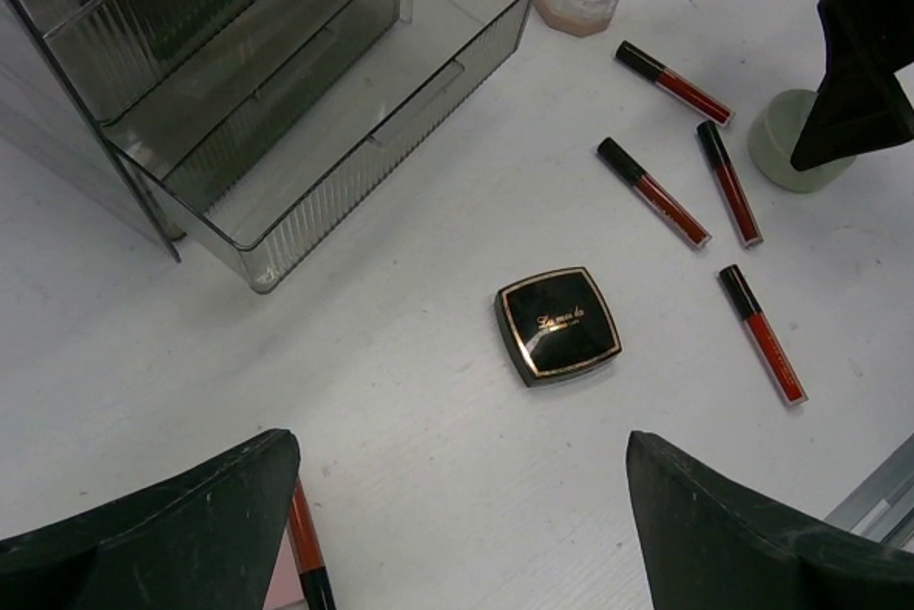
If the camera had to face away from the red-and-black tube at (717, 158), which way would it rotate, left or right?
Left.
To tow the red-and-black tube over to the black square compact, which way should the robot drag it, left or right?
Left.
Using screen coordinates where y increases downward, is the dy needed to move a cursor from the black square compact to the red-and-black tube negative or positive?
Negative.
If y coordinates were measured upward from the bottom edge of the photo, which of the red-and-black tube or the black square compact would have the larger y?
The red-and-black tube.
